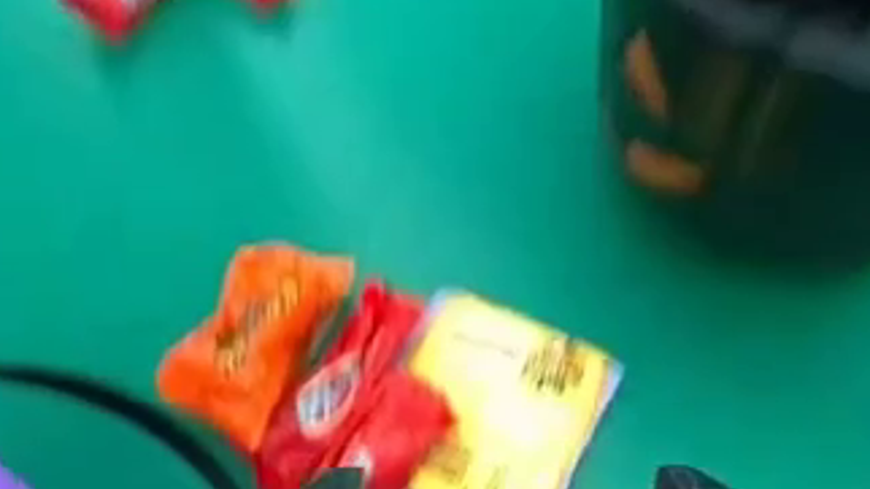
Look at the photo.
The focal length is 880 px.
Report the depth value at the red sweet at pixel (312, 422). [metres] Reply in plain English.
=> The red sweet at pixel (312, 422) lies at roughly 0.311 m from the camera.
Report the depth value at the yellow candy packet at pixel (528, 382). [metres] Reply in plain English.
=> The yellow candy packet at pixel (528, 382) lies at roughly 0.326 m from the camera.
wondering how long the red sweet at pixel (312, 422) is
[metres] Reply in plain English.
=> At its longest, the red sweet at pixel (312, 422) measures roughly 0.087 m.
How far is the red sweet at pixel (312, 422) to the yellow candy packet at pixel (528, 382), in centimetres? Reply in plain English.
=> The yellow candy packet at pixel (528, 382) lies at a distance from the red sweet at pixel (312, 422) of about 8.1 cm.
